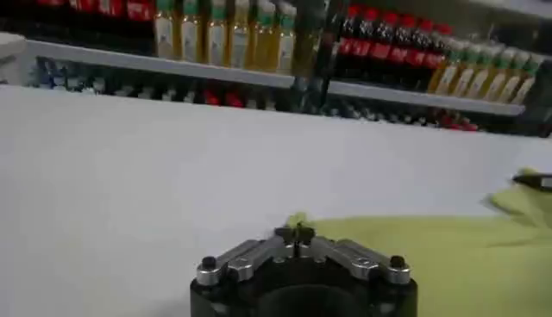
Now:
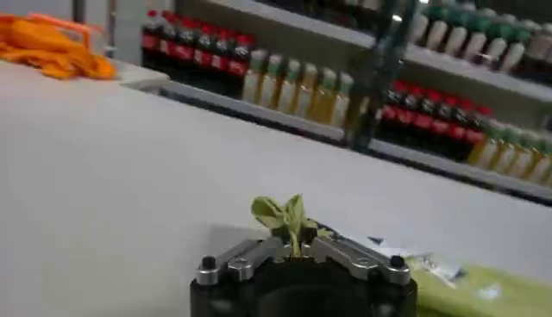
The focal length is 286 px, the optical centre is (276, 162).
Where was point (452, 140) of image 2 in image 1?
[412, 69]
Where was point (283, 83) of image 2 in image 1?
[208, 25]
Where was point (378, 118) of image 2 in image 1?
[333, 55]
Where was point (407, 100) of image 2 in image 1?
[362, 28]
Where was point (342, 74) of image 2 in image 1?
[282, 3]
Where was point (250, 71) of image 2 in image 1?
[160, 14]
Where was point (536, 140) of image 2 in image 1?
[492, 56]
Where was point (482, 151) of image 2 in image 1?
[442, 75]
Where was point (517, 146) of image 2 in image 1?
[474, 64]
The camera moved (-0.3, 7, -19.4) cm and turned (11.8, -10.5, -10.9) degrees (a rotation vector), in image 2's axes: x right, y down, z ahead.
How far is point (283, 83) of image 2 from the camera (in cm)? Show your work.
In image 1: (208, 25)
Lens distortion: small
With the camera's turn undone = (208, 25) rotated by (-11.8, 10.5, 10.9) degrees = (284, 89)
Parallax in y = 89 − 83 = 6 px, too small to triangulate
Estimated depth ≈ 112.3 cm
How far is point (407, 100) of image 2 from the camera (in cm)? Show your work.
In image 1: (362, 28)
Lens distortion: small
With the camera's turn undone = (362, 28) rotated by (-11.8, 10.5, 10.9) degrees = (434, 110)
Parallax in x = 434 − 407 = 27 px
Pixels from centre = 434 − 276 = 158 px
Depth = (focal length × move right − pixels from centre × move ahead) ÷ parallax = (286 × (-0.3) − 158 × (-19.4)) ÷ 27 = (-85.8 − (-3065.2)) ÷ 27 = 2979.4 ÷ 27 = 110.3 cm
